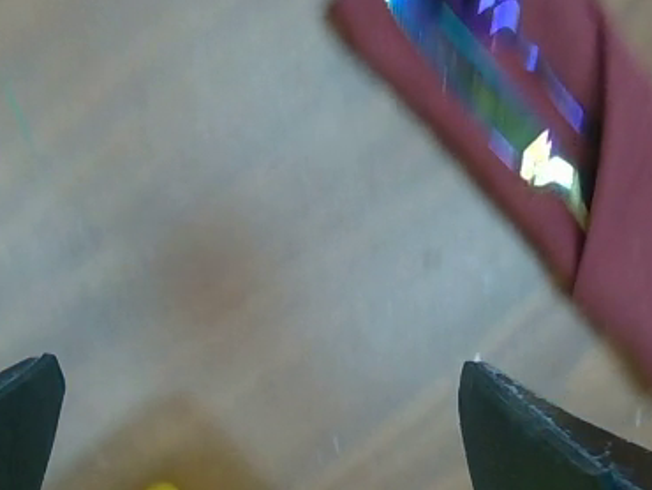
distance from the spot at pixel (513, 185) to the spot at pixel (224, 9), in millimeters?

Looks like 148 millimeters.

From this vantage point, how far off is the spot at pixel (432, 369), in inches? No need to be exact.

It's about 13 inches away.

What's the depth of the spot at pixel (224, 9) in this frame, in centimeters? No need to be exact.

Approximately 29 centimeters.

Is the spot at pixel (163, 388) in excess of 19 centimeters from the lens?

yes

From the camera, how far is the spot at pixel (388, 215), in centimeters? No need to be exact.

It's about 31 centimeters away.

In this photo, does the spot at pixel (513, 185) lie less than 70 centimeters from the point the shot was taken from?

yes

